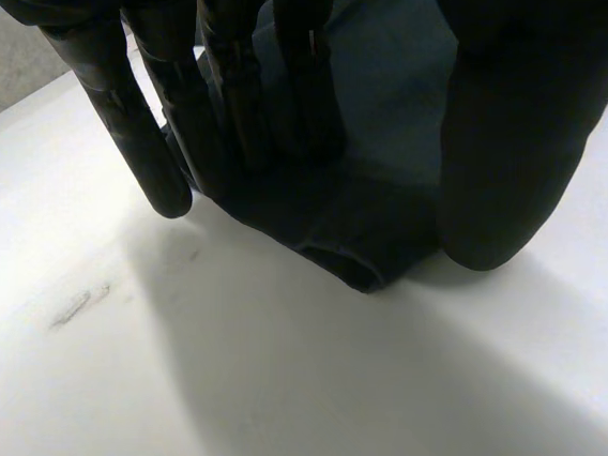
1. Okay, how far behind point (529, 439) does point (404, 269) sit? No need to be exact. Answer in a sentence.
Along the optical axis, point (404, 269) is offset behind point (529, 439) by 34 millimetres.
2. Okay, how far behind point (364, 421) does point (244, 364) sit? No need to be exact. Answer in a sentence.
Along the optical axis, point (244, 364) is offset behind point (364, 421) by 20 millimetres.
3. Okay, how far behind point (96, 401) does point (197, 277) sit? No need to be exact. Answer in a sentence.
Along the optical axis, point (197, 277) is offset behind point (96, 401) by 25 millimetres.
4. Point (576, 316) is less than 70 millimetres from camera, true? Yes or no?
no
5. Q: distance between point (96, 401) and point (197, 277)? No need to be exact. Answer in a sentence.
The actual distance between point (96, 401) and point (197, 277) is close to 50 millimetres.
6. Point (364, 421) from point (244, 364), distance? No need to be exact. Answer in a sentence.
The segment joining point (364, 421) and point (244, 364) has a length of 37 millimetres.
